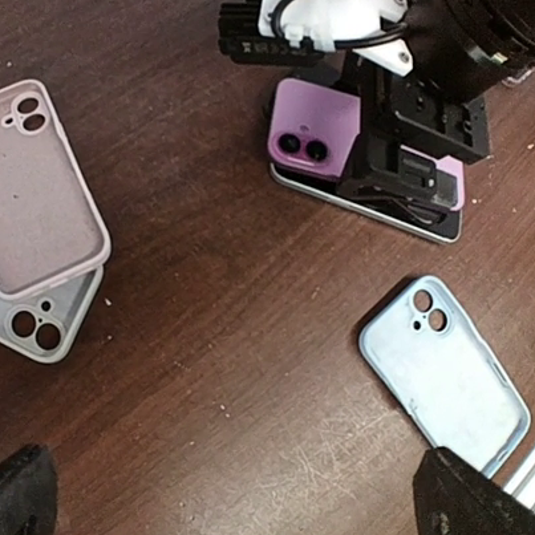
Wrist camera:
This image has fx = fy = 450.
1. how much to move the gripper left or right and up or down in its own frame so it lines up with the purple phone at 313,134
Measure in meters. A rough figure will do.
Move 0.05 meters to the right and 0.04 meters up.
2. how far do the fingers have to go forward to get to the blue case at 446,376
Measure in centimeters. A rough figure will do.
Roughly 15 centimeters ahead of the tips.
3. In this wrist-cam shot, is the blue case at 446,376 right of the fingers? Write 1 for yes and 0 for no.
1
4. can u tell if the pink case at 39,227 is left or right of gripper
The pink case at 39,227? left.
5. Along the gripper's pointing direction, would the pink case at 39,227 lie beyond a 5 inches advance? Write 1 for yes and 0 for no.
1
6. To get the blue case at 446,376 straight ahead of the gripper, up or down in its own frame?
In the gripper's frame, pointing straight at the blue case at 446,376 requires the gripper to move down.
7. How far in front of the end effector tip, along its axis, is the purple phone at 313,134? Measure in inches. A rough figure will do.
9 inches more.
